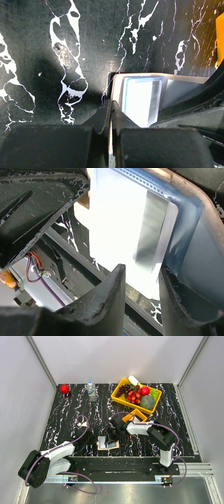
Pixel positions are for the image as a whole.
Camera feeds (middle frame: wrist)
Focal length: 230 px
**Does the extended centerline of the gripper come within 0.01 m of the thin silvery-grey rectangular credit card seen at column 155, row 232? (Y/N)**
N.

